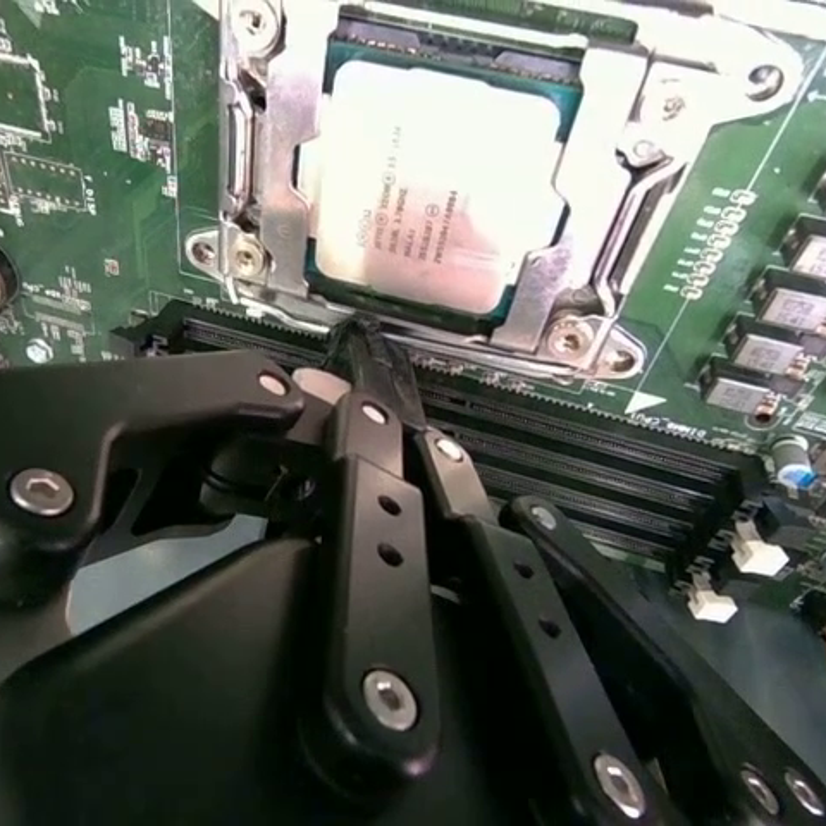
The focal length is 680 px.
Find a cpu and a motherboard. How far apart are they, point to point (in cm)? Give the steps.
Cpu: pixel (434, 181), depth ≈ 12.4 cm
Motherboard: pixel (66, 155), depth ≈ 15.3 cm
Gap in the image plane ≈ 8.0 cm
Depth gap = 15.3 - 12.4 = 2.9 cm
Total distance = √(gap in the image plane² + depth gap²) = √(8.0² + 2.9²) = 8.5 cm
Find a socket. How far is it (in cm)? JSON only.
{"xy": [272, 207], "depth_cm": 13.8}
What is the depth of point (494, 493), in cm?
17.8
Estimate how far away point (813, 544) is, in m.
0.161
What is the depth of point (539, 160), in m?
0.117
